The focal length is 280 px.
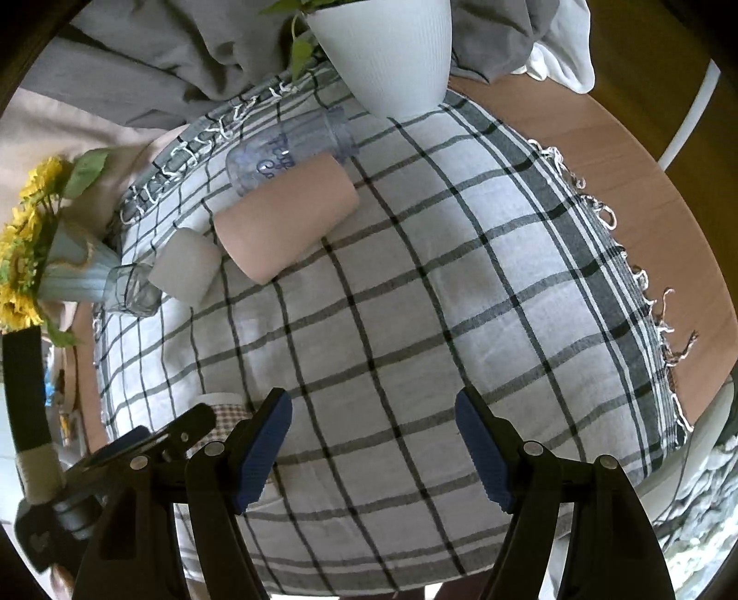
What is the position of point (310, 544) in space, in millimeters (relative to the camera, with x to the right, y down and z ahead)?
(-53, 195, 181)

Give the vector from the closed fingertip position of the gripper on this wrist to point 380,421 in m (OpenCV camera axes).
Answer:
(0.004, 0.039, 0.066)

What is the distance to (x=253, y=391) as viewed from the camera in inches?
8.85

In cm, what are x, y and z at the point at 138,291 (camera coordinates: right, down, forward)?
(-27.7, -3.0, 24.9)

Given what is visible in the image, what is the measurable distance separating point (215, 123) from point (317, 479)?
1.551ft

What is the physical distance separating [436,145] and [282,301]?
20.7cm

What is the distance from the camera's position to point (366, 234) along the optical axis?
231mm

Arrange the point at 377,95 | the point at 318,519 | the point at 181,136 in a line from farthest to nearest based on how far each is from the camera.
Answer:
the point at 181,136 > the point at 377,95 > the point at 318,519

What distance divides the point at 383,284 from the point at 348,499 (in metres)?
0.170

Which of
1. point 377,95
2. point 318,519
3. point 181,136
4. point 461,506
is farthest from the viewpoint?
point 181,136

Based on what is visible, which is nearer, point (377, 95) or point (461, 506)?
point (461, 506)

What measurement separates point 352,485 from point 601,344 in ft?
0.716

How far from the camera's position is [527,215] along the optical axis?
0.198 meters

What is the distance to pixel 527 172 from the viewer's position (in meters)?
0.204

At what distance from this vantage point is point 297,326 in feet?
0.747

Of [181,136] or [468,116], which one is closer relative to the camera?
[468,116]

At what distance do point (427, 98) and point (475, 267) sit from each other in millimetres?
199

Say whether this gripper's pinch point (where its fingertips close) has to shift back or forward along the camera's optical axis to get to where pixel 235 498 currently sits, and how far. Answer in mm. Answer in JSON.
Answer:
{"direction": "back", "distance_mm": 72}

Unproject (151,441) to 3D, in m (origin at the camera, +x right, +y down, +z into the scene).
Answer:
(-0.107, 0.060, 0.095)

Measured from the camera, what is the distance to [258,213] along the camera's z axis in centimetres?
18.5

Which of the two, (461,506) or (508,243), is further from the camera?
(508,243)

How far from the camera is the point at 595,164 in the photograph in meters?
0.196

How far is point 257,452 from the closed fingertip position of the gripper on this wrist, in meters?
0.066

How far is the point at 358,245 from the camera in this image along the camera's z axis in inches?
9.08

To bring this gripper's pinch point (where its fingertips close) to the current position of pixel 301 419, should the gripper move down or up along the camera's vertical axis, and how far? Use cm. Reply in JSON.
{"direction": "down", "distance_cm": 4.5}

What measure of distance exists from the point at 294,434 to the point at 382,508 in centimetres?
9.0

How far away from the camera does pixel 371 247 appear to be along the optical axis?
22.7 centimetres
